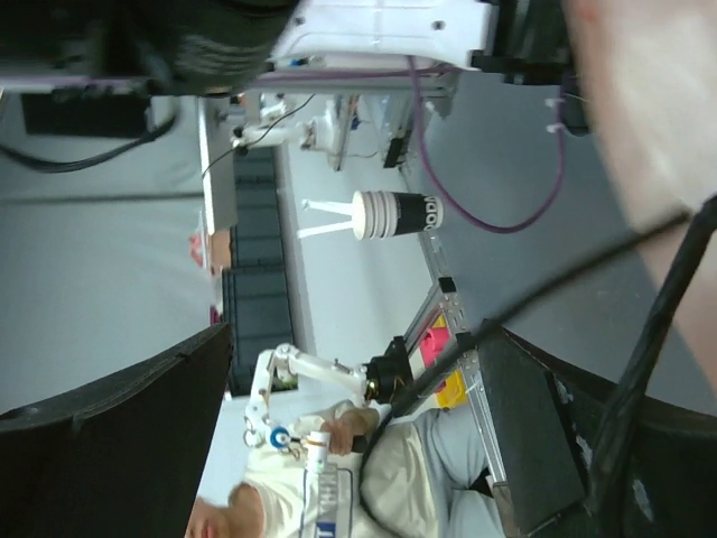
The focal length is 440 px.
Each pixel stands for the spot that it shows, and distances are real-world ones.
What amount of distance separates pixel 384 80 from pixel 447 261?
325mm

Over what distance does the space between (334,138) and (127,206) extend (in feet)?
6.43

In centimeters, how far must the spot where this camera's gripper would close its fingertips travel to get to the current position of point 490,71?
29.1

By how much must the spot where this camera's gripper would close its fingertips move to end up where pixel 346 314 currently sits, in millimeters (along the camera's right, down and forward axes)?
(-63, 193, 2169)

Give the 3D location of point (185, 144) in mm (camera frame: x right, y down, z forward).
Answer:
(-1204, -902, 3038)

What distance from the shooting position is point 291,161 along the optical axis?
2.78 meters

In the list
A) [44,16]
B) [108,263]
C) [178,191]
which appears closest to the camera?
[44,16]

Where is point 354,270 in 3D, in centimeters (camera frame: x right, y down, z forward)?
(-2.4, -1.8, 245.9)

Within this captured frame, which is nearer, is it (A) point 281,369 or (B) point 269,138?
(A) point 281,369

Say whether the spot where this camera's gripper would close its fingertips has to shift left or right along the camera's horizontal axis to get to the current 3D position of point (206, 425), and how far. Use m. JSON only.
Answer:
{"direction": "left", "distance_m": 0.041}

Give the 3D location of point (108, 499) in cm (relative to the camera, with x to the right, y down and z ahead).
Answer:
(-4.3, 3.9, 7.5)

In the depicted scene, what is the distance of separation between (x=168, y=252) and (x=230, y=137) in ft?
6.29

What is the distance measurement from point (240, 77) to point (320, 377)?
866 mm

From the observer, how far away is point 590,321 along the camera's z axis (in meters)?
0.46

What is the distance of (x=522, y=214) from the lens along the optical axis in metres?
0.56

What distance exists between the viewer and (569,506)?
0.08 metres

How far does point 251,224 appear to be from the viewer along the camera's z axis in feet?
8.19

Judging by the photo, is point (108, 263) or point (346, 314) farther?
point (108, 263)

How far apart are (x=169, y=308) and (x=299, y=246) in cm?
80.4

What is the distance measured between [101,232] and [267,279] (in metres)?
1.14

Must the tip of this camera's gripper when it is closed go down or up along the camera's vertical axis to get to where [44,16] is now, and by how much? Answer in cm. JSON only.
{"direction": "up", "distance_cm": 8.1}

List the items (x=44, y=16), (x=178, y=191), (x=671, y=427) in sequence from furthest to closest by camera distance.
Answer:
(x=178, y=191), (x=44, y=16), (x=671, y=427)

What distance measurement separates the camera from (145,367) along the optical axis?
9.9 centimetres

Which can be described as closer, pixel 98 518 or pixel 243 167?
pixel 98 518

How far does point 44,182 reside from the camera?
8.950 ft

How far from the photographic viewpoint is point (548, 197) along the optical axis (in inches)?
20.18

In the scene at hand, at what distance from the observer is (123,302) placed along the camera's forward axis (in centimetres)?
242.6
